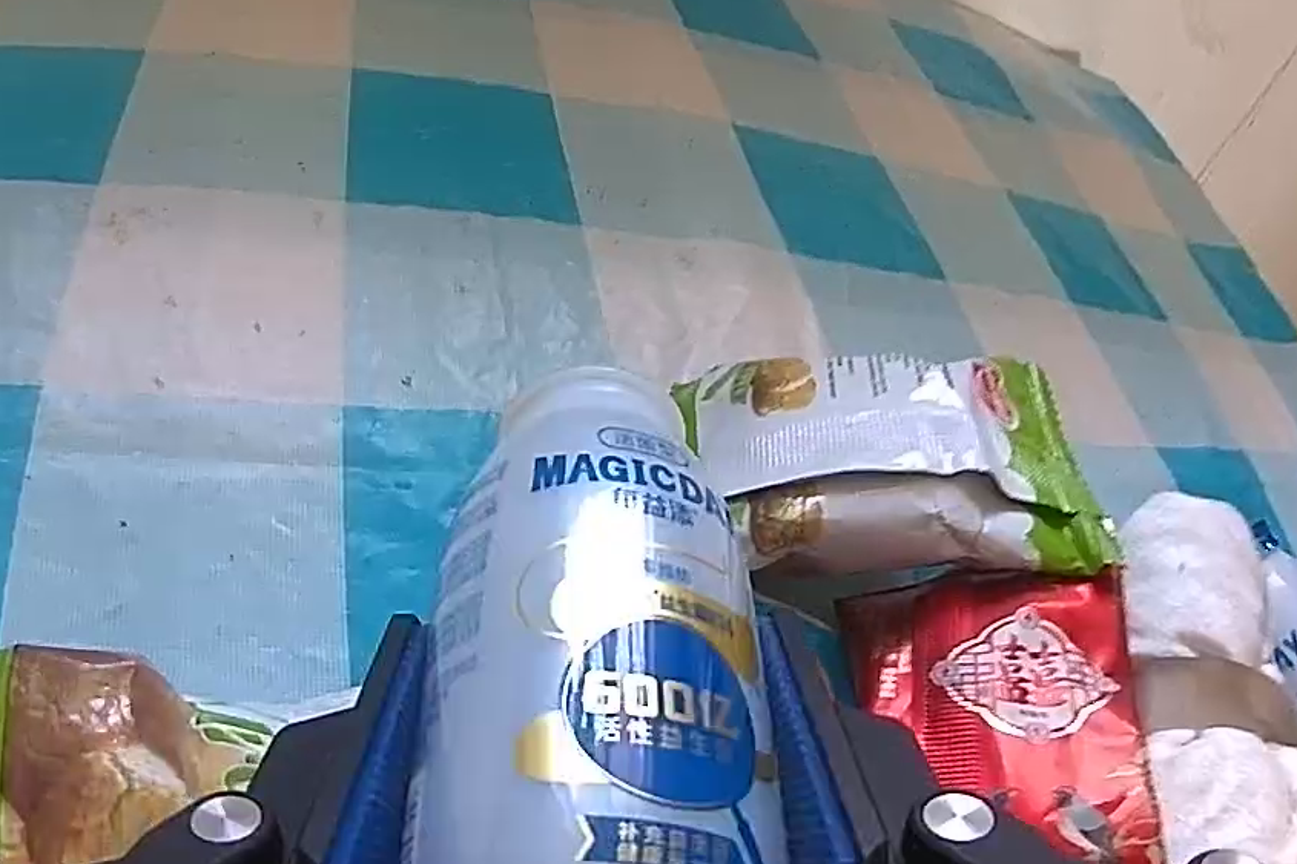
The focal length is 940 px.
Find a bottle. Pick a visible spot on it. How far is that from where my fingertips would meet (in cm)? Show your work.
Where the fingertips would meet: pixel (591, 649), depth ≈ 13.1 cm
Bottle: pixel (594, 844), depth ≈ 8.1 cm
Forward = object depth − fingertip depth = 8.1 − 13.1 = -5.0 cm
Right of the fingertips ≈ 0.0 cm
Down from the fingertips ≈ 0.7 cm
Straight-line distance = √(forward² + right² + down²) = √((-5.0)² + 0.0² + 0.7²) = 5.0 cm
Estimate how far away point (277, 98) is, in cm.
21.7
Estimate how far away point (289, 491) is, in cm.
15.3
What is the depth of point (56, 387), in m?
0.149
